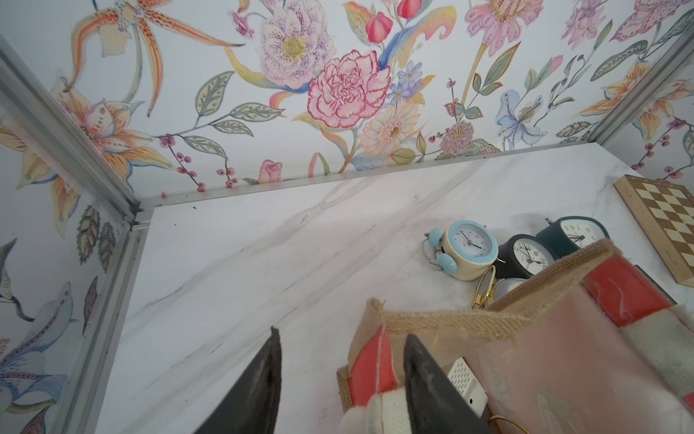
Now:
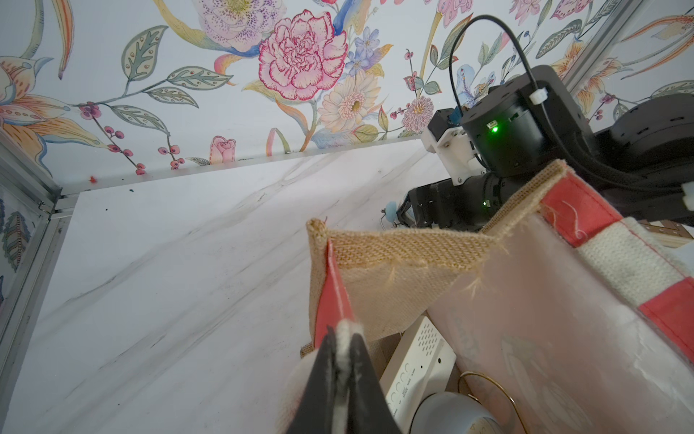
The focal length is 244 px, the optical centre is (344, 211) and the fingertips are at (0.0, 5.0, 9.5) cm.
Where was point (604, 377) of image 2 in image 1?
out of view
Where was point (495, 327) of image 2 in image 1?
[531, 379]
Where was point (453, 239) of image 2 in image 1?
[493, 318]
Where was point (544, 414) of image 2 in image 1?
out of view
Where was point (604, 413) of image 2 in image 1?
out of view
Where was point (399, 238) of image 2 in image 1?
[444, 316]
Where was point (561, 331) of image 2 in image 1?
[600, 401]
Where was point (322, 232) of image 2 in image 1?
[380, 313]
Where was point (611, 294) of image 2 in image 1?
[655, 379]
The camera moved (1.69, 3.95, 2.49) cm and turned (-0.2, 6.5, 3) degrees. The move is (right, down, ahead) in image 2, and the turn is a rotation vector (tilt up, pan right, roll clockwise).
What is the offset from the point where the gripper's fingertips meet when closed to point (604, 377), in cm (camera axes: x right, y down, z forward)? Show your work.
Same point in image 1: out of view, so can't triangulate
Depth ≈ 15.6 cm
Right of the camera ≈ 16.8 cm
Down from the camera ≈ 10.0 cm
Offset = (right, down, depth) − fingertips = (16.8, 10.0, 15.6) − (0.0, 5.0, 9.5) = (16.8, 5.0, 6.1) cm
Would closing now pinch that exact spot? no
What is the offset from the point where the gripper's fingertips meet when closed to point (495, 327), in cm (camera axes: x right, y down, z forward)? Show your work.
Same point in image 1: (531, 379)
Lens distortion: small, but non-square pixels can throw off triangulation
Depth ≈ 22.6 cm
Right of the camera ≈ 14.1 cm
Down from the camera ≈ 10.1 cm
Offset = (right, down, depth) − fingertips = (14.1, 10.1, 22.6) − (0.0, 5.0, 9.5) = (14.1, 5.1, 13.1) cm
Would closing now pinch that exact spot? no
